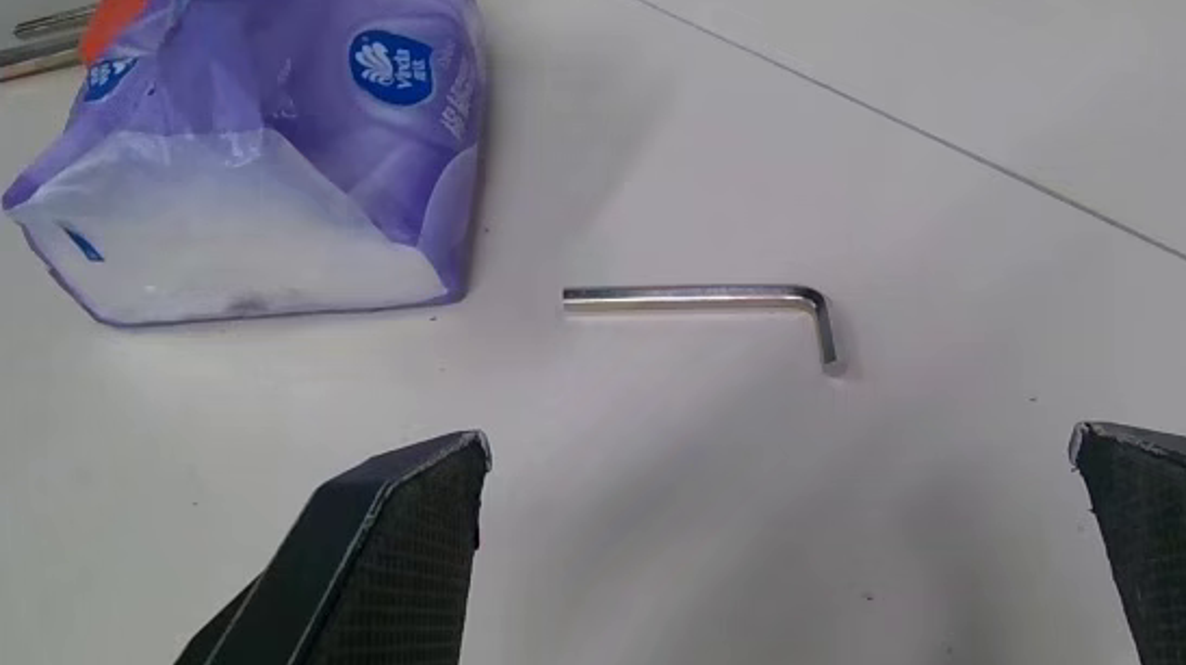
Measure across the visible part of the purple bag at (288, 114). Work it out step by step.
Actual span ≈ 9.7 cm
Edges: (72, 114), (482, 114)
Span in pixels = 482 - 72 = 410 px
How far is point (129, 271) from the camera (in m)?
0.195
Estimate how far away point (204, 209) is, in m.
0.183
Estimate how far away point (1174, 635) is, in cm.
8.3
